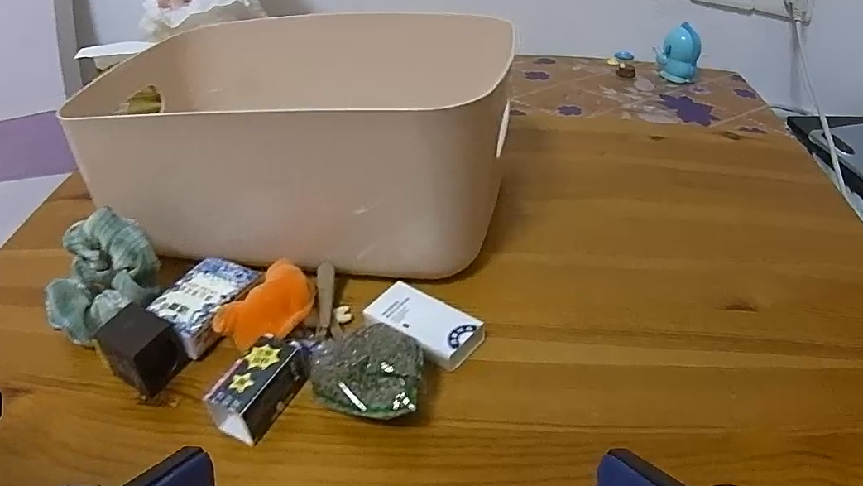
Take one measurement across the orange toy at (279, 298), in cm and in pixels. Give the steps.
Actual size ≈ 5.4 cm
Edge pixels: (232, 338), (306, 276)
Apparent size = √((306 - 232)² + (338 - 276)²) = 97 px
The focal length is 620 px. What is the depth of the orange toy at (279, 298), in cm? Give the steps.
Distance = focal length × actual size / apparent size = 620 × 5.4 / 97 = 34.5 cm
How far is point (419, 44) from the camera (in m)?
0.462
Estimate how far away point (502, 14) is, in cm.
68.7
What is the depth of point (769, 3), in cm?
60.9
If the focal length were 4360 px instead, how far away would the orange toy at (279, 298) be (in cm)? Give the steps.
Distance = focal length × actual size / apparent size = 4360 × 5.4 / 97 = 242.7 cm
